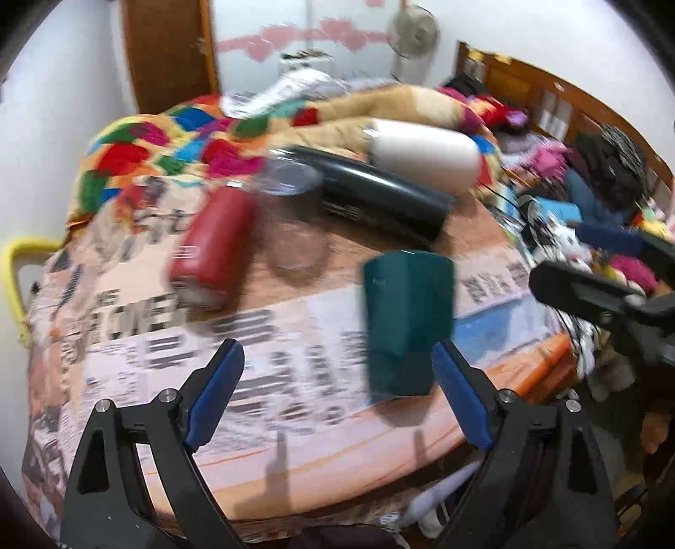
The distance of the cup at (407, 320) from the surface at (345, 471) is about 11.4 cm.
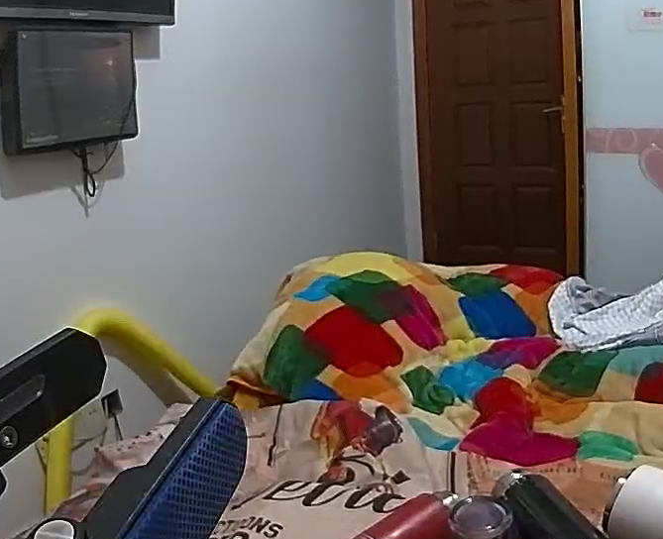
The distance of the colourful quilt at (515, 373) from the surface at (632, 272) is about 142.5 cm.
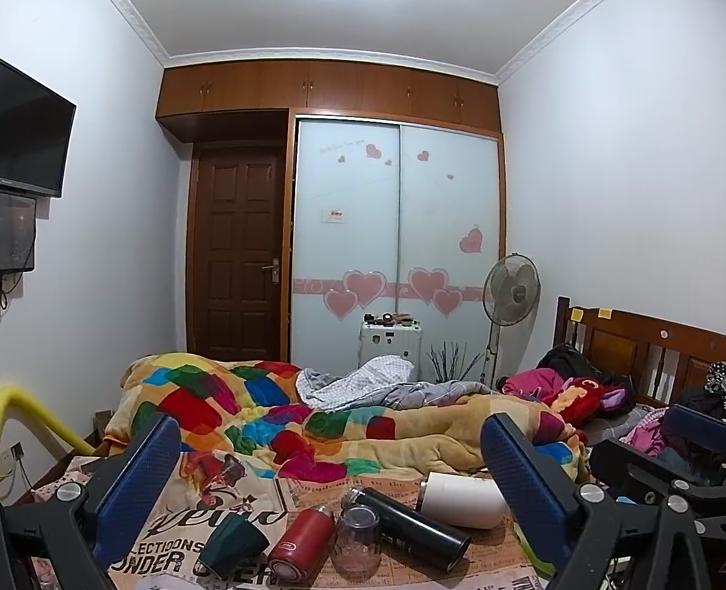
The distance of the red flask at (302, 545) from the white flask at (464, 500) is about 24.2 cm.
